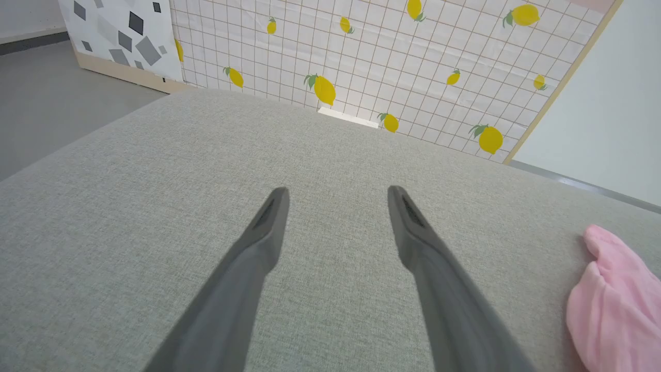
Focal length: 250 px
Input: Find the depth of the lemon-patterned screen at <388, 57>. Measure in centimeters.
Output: Somewhere near 75.6 cm.
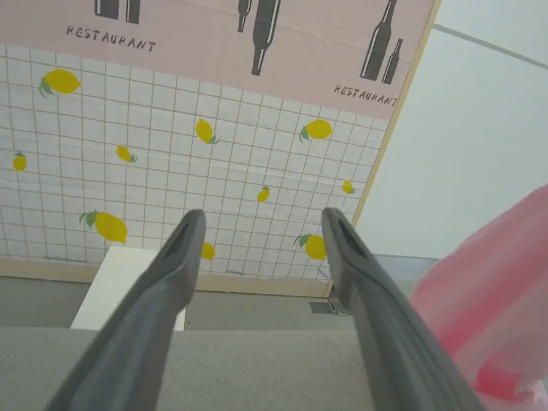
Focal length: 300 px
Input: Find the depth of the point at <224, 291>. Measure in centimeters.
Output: Somewhere near 92.4 cm.
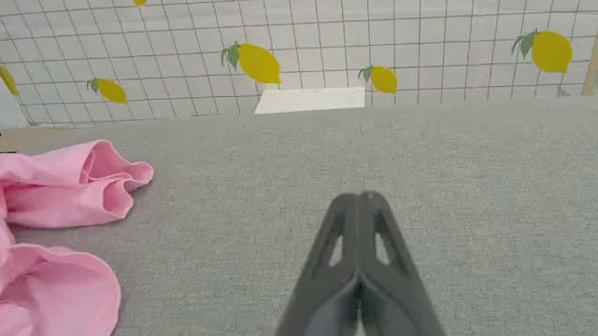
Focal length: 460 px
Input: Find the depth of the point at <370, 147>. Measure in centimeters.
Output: Somewhere near 36.7 cm.
